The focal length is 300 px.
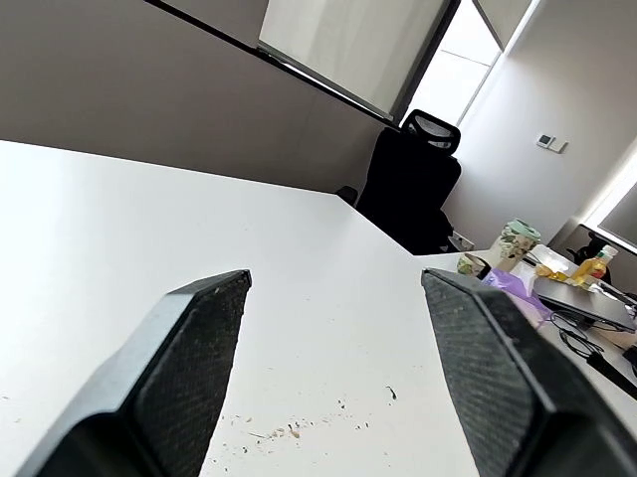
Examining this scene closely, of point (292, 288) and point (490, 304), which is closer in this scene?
point (490, 304)

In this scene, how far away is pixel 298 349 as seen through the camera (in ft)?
0.939

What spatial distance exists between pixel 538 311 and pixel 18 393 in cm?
67.3

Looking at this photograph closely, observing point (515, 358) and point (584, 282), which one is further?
point (584, 282)

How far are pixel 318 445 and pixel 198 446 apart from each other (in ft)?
0.588

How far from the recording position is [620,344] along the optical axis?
73.8 centimetres

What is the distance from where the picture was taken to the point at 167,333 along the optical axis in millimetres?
61

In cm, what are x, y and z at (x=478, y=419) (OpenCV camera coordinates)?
(3.3, 3.6, 6.7)

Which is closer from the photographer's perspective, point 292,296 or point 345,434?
point 345,434

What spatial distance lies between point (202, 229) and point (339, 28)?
1.324 meters

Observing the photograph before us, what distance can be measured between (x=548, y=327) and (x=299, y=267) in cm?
58.8

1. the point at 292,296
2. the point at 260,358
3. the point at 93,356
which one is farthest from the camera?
the point at 292,296

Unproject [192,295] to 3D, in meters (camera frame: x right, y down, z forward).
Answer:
(-0.032, 0.009, 0.071)

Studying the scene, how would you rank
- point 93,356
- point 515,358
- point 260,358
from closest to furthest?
point 515,358 → point 93,356 → point 260,358

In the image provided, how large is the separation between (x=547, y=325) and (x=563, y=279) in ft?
1.497

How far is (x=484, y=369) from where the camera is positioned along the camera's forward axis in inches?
2.53

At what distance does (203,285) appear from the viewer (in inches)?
3.13

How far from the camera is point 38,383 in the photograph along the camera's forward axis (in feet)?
0.574

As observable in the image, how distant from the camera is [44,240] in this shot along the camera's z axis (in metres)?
0.265

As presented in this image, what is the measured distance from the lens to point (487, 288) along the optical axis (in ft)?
0.239

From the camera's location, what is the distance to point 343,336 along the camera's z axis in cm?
33.1

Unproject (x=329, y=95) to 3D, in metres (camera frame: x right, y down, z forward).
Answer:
(0.004, -0.689, 1.284)

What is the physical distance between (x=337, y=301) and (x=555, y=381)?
0.336m
